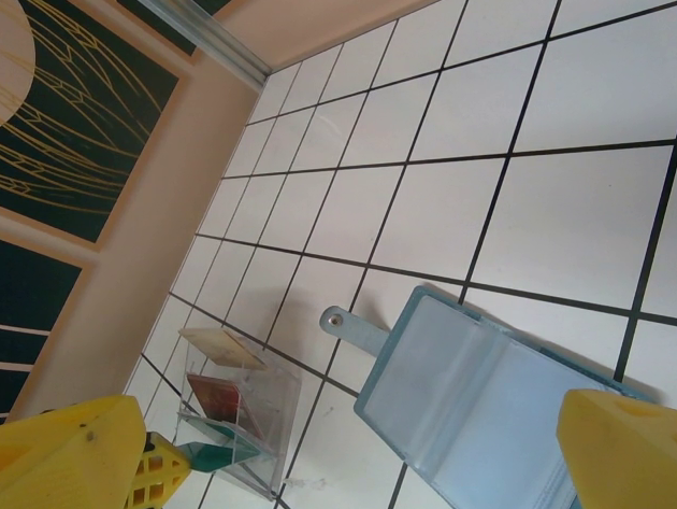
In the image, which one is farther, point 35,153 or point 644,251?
point 35,153

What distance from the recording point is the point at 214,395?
0.353 meters

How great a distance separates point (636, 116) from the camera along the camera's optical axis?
249mm

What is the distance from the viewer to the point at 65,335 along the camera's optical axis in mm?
644

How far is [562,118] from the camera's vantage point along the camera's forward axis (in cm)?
28.5

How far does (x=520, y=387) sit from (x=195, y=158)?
0.659 m

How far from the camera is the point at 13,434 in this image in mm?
73

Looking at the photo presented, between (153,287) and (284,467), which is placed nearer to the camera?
(284,467)

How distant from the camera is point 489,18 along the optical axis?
378 millimetres

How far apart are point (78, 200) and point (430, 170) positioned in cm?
55.2

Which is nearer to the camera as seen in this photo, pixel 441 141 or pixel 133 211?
pixel 441 141

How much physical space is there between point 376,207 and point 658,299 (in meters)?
0.228

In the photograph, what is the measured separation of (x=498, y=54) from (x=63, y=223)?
2.051ft

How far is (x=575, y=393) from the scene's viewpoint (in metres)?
0.086

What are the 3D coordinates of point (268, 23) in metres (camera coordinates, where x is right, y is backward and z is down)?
(-0.110, -0.660, -0.359)

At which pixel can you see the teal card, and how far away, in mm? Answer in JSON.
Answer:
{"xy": [213, 453], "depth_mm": 328}

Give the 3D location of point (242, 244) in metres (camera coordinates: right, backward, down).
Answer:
(-0.124, -0.547, -0.012)

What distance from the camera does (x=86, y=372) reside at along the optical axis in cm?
66.2
